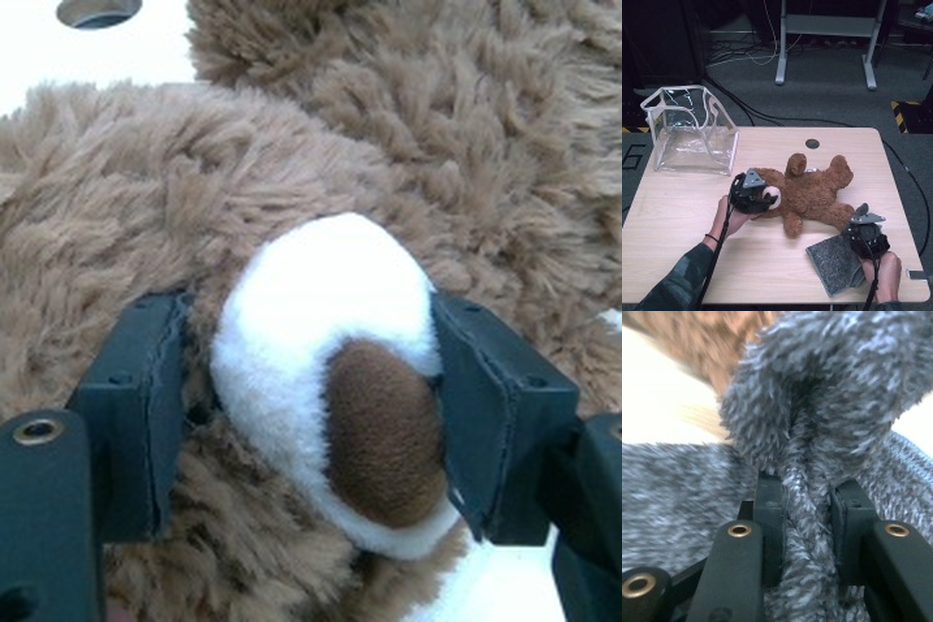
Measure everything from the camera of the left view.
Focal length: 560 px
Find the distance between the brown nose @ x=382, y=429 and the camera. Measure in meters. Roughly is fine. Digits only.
0.08
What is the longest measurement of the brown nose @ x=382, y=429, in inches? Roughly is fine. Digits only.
1
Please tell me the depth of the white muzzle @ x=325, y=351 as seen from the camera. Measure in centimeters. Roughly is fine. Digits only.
8
